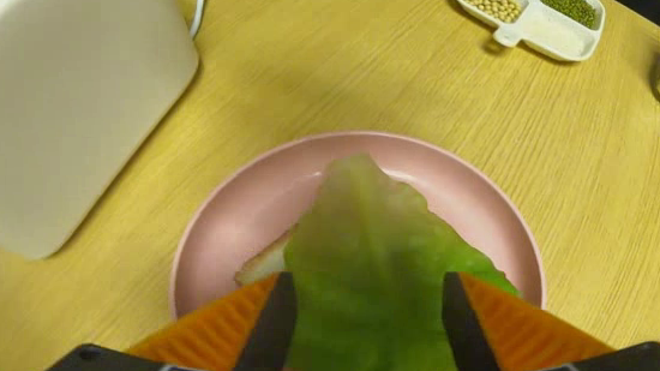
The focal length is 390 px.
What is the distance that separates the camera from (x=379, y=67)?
0.299m

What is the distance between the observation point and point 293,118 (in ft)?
0.901

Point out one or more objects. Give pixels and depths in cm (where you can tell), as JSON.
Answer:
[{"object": "white toaster", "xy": [35, 84]}, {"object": "green lettuce leaf", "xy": [370, 276]}, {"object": "pink plate", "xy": [227, 216], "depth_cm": 21.9}]

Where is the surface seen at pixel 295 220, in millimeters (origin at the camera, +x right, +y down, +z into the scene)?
(-20, 24, 231)

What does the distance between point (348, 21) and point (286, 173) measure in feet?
0.628

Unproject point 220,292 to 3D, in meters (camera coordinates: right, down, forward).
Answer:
(-0.062, 0.070, 0.208)

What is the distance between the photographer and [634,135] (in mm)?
270

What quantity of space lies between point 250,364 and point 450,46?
320 mm

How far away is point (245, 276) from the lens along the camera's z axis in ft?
0.671

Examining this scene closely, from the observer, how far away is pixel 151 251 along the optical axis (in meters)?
0.226

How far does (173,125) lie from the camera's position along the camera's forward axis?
269mm

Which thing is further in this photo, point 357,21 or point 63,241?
point 357,21

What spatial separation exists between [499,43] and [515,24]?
0.090 ft

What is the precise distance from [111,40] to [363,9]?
24.3cm

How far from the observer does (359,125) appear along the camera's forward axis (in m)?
0.272

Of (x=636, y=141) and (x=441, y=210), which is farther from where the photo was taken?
(x=636, y=141)

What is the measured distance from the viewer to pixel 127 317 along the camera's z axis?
0.673 ft

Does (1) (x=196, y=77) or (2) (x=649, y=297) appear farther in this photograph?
(1) (x=196, y=77)
